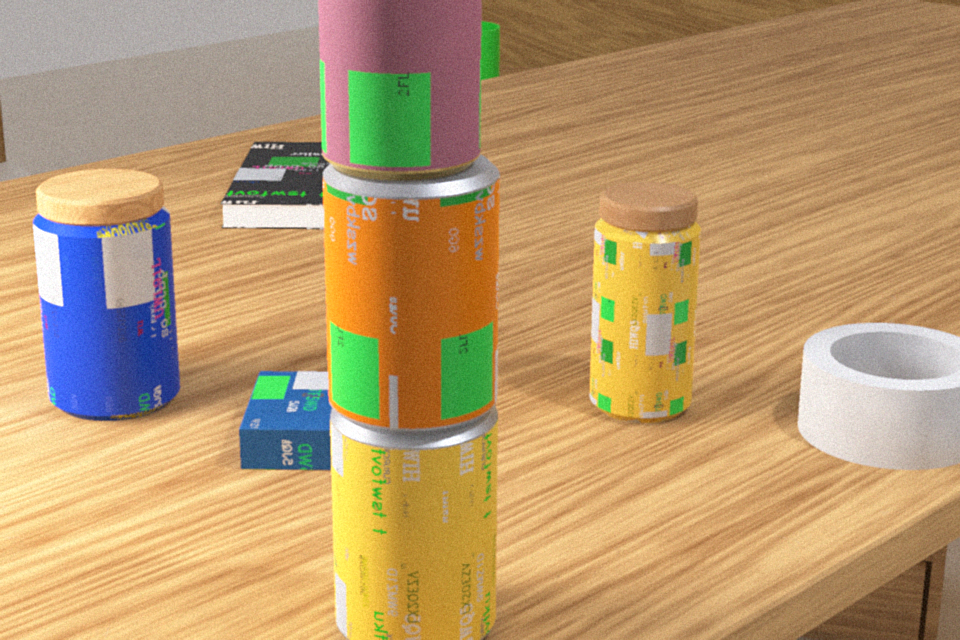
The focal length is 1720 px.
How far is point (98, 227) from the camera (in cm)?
96.8
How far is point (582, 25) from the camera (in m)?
5.776
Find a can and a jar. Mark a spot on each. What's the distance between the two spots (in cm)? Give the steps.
Can: at (412, 299), depth: about 70.1 cm
Jar: at (644, 301), depth: about 98.0 cm
Difference across the image: about 12.2 cm
Depth difference = 98.0 - 70.1 = 27.9 cm
Distance = sqrt(difference across the image^2 + depth difference^2) = sqrt(12.2^2 + 27.9^2) = 30.5 cm
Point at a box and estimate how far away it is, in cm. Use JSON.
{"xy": [287, 423], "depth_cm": 94.7}
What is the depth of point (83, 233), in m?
0.966
